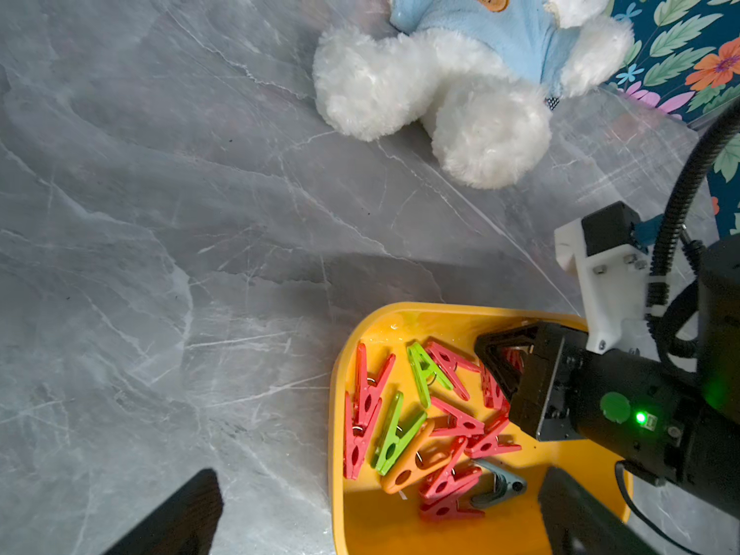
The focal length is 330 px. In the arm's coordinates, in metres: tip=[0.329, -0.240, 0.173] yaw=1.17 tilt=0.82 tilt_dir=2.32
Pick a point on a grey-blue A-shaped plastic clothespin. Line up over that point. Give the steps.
Grey-blue A-shaped plastic clothespin: pixel (509, 484)
Spot straight below the gripper: (298, 431)
Offset right in the picture ≈ 0.173 m
Offset up in the picture ≈ -0.045 m
Picture right, in the arm's axes = (cos(yaw), sin(yaw)) = (cos(1.17), sin(1.17)) = (0.390, 0.921)
Picture up, in the arm's axes = (-sin(yaw), cos(yaw)) = (-0.921, 0.390)
Move = offset right × picture right + offset up × picture up = 0.173 × (0.390, 0.921) + (-0.045) × (-0.921, 0.390) = (0.109, 0.142) m
Goal = tip + move = (0.329, -0.240) + (0.109, 0.142) = (0.438, -0.098) m
Distance to move = √(0.109² + 0.142²) = 0.179 m
Lined up to begin with (within 0.02 m)? 0.179 ≥ 0.02, so no
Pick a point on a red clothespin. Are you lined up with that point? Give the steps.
Red clothespin: pixel (444, 356)
Spot straight below the gripper: (298, 431)
Offset right in the picture ≈ 0.117 m
Offset up in the picture ≈ 0.052 m
Picture right, in the arm's axes = (cos(yaw), sin(yaw)) = (cos(1.17), sin(1.17)) = (0.390, 0.921)
Picture up, in the arm's axes = (-sin(yaw), cos(yaw)) = (-0.921, 0.390)
Move = offset right × picture right + offset up × picture up = 0.117 × (0.390, 0.921) + 0.052 × (-0.921, 0.390) = (-0.002, 0.128) m
Goal = tip + move = (0.329, -0.240) + (-0.002, 0.128) = (0.327, -0.112) m
Distance to move = √((-0.002)² + 0.128²) = 0.128 m
Lined up (within 0.02 m)? 0.128 ≥ 0.02, so no
